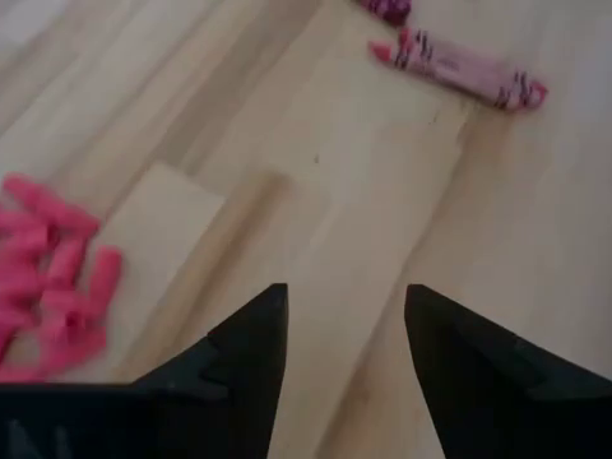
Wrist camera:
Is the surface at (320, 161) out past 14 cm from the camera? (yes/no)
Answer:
yes
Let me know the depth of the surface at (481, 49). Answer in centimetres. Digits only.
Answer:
25
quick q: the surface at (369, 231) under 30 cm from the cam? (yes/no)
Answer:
yes
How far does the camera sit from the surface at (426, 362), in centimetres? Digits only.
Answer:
9
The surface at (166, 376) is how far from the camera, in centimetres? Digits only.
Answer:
6
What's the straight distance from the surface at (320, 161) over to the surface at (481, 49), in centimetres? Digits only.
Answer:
13
